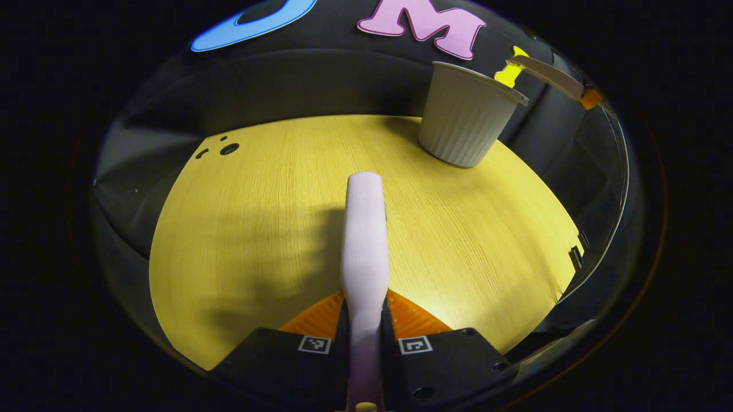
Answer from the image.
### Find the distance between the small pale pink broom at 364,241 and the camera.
121 millimeters

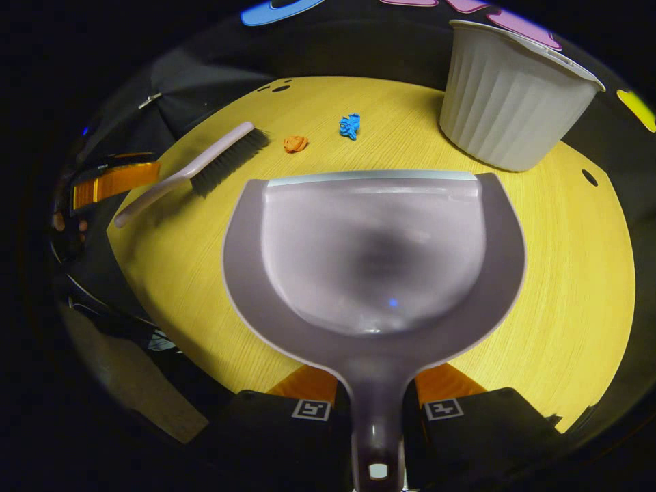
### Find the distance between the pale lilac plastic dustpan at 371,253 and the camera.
157 millimeters

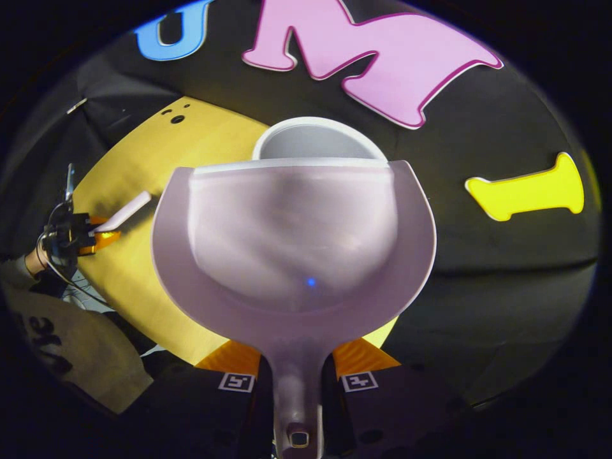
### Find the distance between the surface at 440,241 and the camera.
555 millimeters

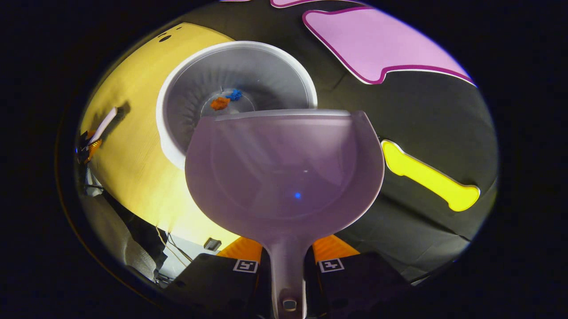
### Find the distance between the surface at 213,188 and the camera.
136 millimeters

